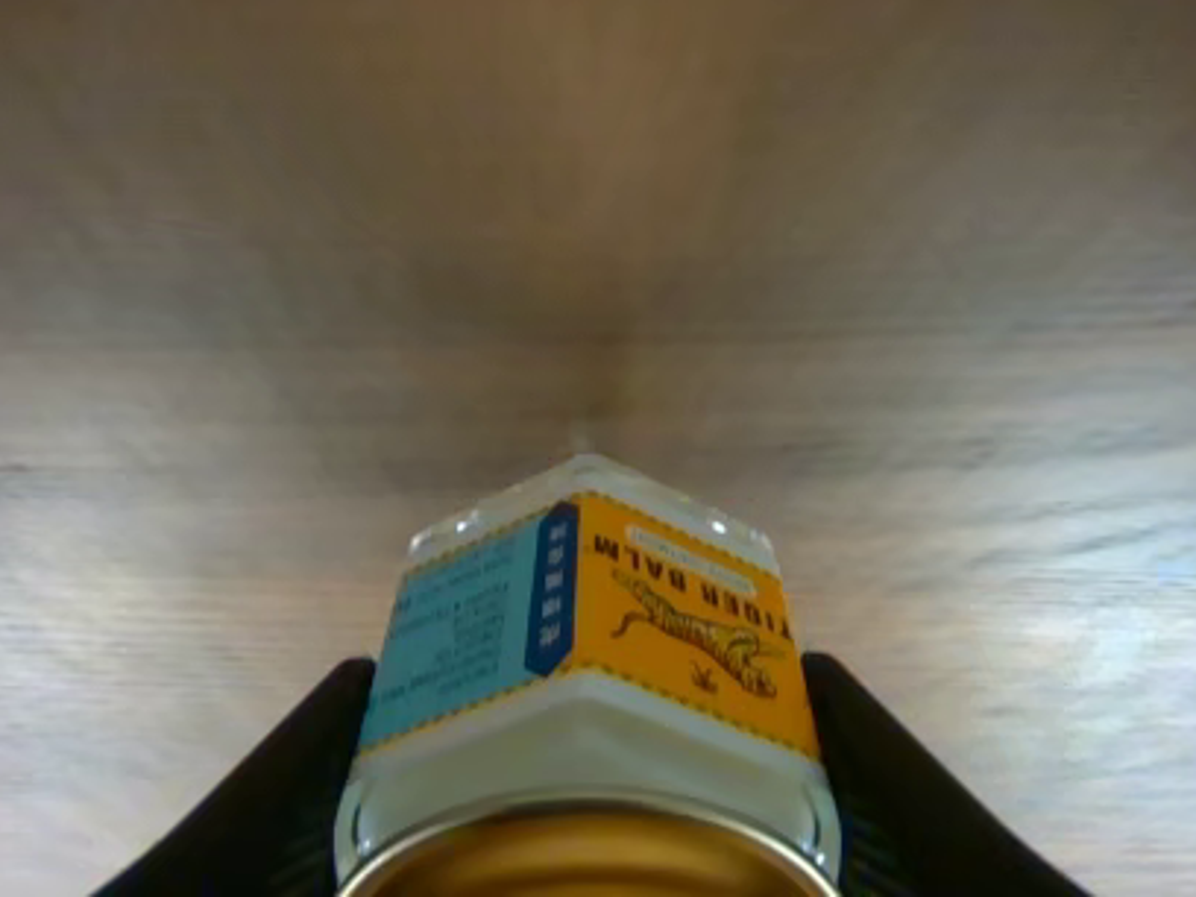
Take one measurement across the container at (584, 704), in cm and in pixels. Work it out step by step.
Actual size ≈ 3.7 cm
Opposite edges: (376, 674), (801, 674)
Size in pixels = 801 - 376 = 425 px
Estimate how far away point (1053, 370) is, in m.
0.13
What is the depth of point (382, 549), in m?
0.14
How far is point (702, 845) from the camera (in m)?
0.07
